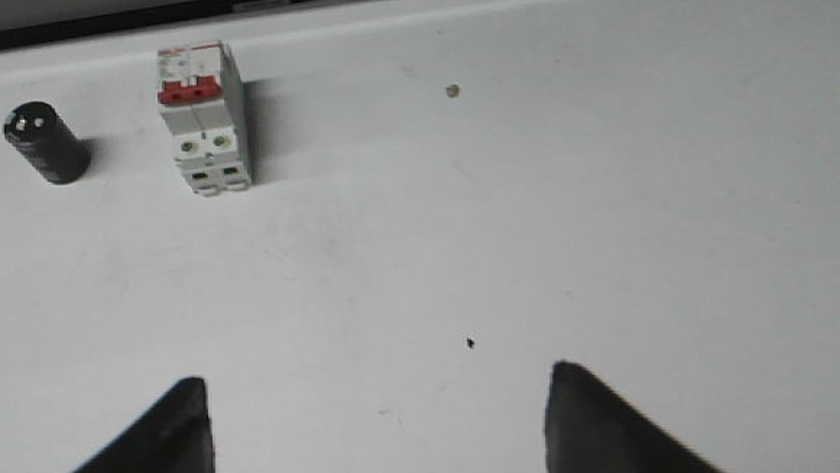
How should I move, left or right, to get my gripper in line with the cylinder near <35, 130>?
Left
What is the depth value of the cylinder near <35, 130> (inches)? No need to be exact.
Approx. 16 inches
